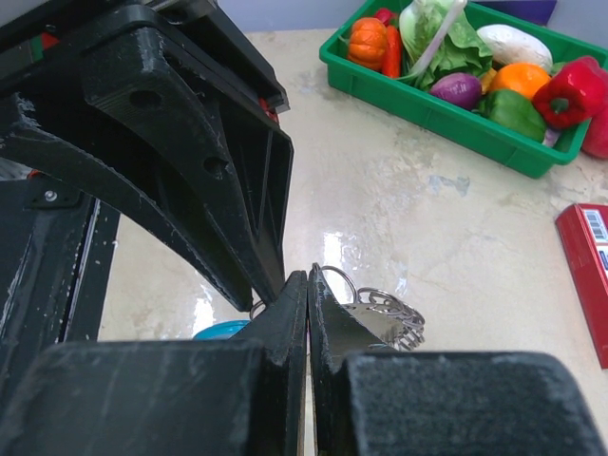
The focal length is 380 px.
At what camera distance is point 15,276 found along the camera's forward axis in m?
0.43

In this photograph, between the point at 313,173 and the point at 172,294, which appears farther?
the point at 313,173

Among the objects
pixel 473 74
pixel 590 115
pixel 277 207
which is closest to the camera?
pixel 277 207

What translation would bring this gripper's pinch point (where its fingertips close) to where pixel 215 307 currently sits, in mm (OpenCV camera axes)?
(-108, 66, 275)

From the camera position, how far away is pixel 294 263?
1.478 feet

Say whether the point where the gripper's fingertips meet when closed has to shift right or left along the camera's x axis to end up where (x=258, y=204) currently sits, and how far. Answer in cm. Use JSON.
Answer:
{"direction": "left", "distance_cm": 2.1}

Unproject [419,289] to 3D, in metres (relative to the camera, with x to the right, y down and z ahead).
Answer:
(0.126, 0.065, 0.436)

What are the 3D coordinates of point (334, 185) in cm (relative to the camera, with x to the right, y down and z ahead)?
(3.1, -6.5, 50.4)

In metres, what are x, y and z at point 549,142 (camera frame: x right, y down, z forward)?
(0.329, -0.125, 0.510)

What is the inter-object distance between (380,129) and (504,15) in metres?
0.28

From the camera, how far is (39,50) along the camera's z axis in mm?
97

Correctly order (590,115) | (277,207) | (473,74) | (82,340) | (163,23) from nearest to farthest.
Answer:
(163,23) → (277,207) → (82,340) → (590,115) → (473,74)

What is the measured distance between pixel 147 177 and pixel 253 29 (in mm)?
639

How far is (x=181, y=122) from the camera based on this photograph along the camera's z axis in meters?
0.11

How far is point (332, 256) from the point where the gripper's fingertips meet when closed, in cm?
30.7

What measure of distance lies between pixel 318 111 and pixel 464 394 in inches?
22.52

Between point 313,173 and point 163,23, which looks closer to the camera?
point 163,23

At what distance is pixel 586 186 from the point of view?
19.91 inches

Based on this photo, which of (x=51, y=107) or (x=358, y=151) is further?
(x=358, y=151)

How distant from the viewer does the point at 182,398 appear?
0.03 metres

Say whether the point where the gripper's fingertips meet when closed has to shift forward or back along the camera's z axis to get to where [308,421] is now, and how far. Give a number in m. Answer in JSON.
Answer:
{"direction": "back", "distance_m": 0.044}

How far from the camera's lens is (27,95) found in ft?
0.33

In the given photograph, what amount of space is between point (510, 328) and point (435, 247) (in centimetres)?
12.2

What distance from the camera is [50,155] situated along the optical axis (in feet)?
0.37

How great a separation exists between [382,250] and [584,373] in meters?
0.25

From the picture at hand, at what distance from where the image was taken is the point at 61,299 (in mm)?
424

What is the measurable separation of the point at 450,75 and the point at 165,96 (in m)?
0.50
